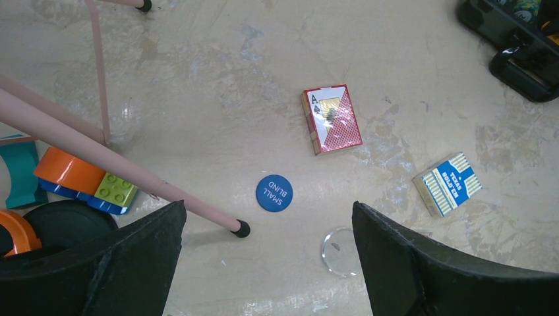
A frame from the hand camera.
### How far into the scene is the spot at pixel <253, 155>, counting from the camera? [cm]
37.7 cm.

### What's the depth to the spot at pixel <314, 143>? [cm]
39.3 cm.

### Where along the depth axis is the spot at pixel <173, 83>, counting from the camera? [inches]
14.5 in.

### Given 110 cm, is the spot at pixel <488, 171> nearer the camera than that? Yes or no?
Yes.

